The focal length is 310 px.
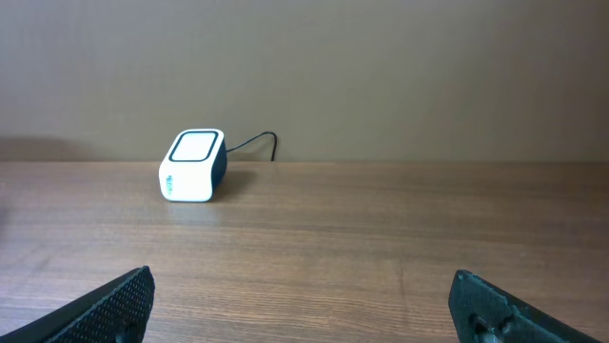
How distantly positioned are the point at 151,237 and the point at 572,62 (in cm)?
71.5

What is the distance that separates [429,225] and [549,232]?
14.8 cm

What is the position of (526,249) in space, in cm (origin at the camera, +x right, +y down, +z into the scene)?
(27.3, 9.6, 37.1)

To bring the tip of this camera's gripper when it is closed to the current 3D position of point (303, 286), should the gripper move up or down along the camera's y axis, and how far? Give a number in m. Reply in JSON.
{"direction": "down", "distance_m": 0.091}

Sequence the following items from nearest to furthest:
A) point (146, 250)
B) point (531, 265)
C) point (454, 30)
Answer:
point (531, 265) < point (146, 250) < point (454, 30)

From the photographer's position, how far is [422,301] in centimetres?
30.9

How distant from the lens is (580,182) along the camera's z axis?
19.86 inches

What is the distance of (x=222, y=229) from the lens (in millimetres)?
435

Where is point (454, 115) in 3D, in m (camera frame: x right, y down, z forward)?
(0.282, -0.101, 0.567)

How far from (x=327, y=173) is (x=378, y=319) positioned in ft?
1.026

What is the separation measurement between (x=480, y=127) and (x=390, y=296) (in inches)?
16.03

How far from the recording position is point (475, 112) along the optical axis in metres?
0.560

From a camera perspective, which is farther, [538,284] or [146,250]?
[146,250]

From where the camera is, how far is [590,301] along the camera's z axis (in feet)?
0.988

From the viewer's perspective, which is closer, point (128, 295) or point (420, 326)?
point (128, 295)

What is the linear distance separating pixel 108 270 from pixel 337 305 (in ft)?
0.909

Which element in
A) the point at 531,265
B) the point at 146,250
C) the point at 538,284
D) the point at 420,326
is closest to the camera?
the point at 420,326

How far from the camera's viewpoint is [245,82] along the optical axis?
0.583 meters

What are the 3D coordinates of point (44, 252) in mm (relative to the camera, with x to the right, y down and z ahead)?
(-342, 110, 406)

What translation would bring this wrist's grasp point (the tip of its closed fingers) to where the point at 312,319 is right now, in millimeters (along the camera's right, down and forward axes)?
(11, 109, 202)

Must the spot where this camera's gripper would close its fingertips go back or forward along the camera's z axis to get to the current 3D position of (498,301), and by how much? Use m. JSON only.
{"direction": "back", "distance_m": 0.022}

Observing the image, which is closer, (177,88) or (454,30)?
(454,30)

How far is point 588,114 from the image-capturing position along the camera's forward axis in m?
0.539

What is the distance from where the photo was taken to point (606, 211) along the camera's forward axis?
1.419 ft

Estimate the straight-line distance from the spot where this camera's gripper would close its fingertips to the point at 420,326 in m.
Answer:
0.245

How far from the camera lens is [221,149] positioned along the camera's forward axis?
0.535 m

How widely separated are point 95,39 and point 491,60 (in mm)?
718
